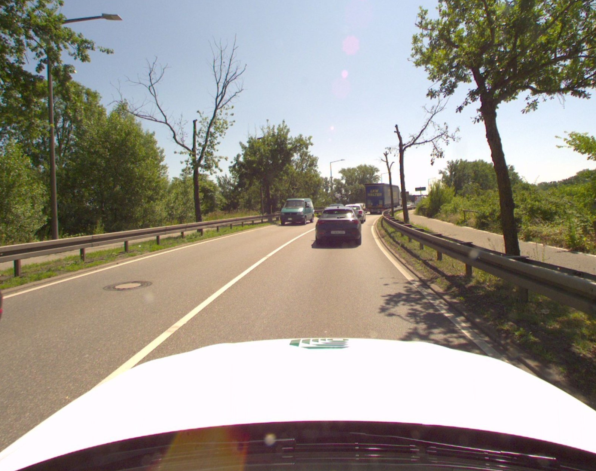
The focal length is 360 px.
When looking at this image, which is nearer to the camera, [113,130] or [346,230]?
[346,230]

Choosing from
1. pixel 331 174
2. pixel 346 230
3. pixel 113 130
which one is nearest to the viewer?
pixel 346 230

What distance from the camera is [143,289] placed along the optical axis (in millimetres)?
6833

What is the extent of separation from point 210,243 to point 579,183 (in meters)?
13.5

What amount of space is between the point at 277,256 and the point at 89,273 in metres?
4.73

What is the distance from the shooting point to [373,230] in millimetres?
20198

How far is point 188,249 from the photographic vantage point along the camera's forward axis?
12997 millimetres

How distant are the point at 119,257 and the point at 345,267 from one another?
6.68 meters

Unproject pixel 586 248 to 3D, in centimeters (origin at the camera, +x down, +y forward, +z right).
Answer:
(31, 859, 701)

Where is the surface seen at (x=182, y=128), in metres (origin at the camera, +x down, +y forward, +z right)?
(-5.47, 18.68, -6.03)

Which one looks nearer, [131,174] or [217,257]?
[217,257]

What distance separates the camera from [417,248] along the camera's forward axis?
10.9m

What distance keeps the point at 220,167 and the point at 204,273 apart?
11.4m

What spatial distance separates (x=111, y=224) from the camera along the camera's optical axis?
2004 cm

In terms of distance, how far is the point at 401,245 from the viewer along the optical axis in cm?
1152

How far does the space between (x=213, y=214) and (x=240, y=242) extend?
2140 cm

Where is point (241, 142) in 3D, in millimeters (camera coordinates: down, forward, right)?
(-7622, 29745, -4723)

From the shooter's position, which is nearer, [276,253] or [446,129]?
[276,253]

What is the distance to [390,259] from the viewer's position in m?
10.0

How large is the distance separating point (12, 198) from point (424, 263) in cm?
1760

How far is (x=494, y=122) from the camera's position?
653 centimetres

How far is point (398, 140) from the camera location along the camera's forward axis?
17679 millimetres

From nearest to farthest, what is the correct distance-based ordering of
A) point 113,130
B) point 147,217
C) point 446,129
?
point 446,129 < point 113,130 < point 147,217
